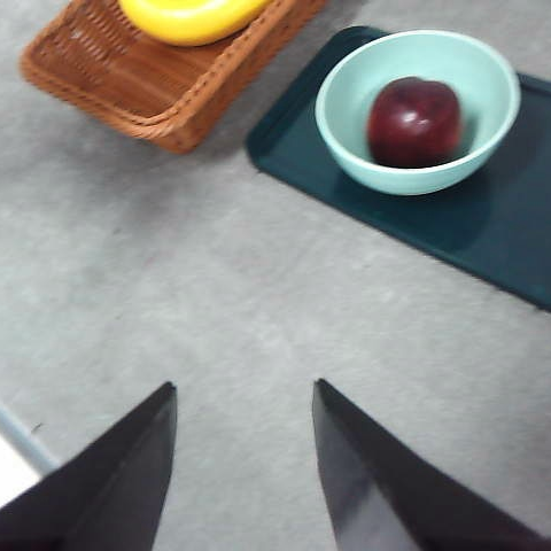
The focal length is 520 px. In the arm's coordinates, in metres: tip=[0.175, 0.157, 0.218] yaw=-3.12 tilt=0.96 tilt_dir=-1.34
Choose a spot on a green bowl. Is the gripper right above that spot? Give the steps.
Green bowl: pixel (350, 106)
Going straight down, the gripper lands at: (343, 510)
Offset right in the picture ~ 0.036 m
Offset up in the picture ~ 0.257 m
Picture right, in the arm's axes = (cos(yaw), sin(yaw)) = (cos(-3.12), sin(-3.12)) = (-1.000, -0.022)
Picture up, in the arm's axes = (-sin(yaw), cos(yaw)) = (0.022, -1.000)
Move = offset right * picture right + offset up * picture up = 0.036 * (-1.000, -0.022) + 0.257 * (0.022, -1.000) = (-0.030, -0.258) m
Target = tip + move = (0.175, 0.157) + (-0.030, -0.258) = (0.145, -0.101) m
Distance to move = sqrt((-0.030)**2 + (-0.258)**2) = 0.260 m
Lined up (within 0.02 m)? 0.260 >= 0.02, so no
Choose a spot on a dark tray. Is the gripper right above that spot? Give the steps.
Dark tray: pixel (509, 241)
Going straight down, the gripper lands at: (343, 510)
Offset right in the picture ~ 0.119 m
Offset up in the picture ~ 0.152 m
Picture right, in the arm's axes = (cos(yaw), sin(yaw)) = (cos(-3.12), sin(-3.12)) = (-1.000, -0.022)
Picture up, in the arm's axes = (-sin(yaw), cos(yaw)) = (0.022, -1.000)
Move = offset right * picture right + offset up * picture up = 0.119 * (-1.000, -0.022) + 0.152 * (0.022, -1.000) = (-0.116, -0.155) m
Target = tip + move = (0.175, 0.157) + (-0.116, -0.155) = (0.059, 0.002) m
Distance to move = sqrt((-0.116)**2 + (-0.155)**2) = 0.194 m
Lined up (within 0.02 m)? 0.194 >= 0.02, so no
